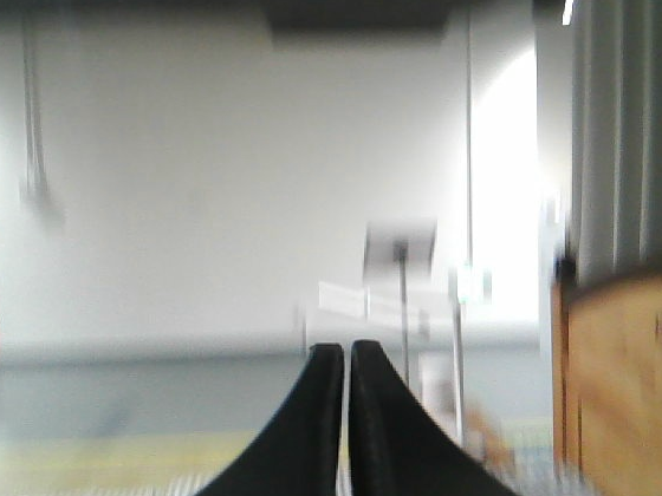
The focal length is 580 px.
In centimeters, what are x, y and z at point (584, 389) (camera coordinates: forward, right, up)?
(136.7, 59.0, -32.9)

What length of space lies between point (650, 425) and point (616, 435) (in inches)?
5.00

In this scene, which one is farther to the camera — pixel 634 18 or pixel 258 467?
pixel 634 18

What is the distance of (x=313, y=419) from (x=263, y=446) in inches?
0.43

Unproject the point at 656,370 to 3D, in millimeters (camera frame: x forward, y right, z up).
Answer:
(1111, 617, -232)

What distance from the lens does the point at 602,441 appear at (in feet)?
4.25

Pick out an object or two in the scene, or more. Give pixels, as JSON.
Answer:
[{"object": "wall", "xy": [205, 187]}]

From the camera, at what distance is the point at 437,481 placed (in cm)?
7.2

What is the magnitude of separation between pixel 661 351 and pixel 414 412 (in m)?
1.17

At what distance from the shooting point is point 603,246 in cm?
137.4

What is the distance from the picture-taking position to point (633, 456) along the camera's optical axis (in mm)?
1172

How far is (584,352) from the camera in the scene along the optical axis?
4.449ft

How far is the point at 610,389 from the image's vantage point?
1262mm

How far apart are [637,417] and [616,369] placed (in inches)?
4.41

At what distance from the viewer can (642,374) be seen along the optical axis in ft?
3.80

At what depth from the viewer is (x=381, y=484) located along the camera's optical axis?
7.4 cm
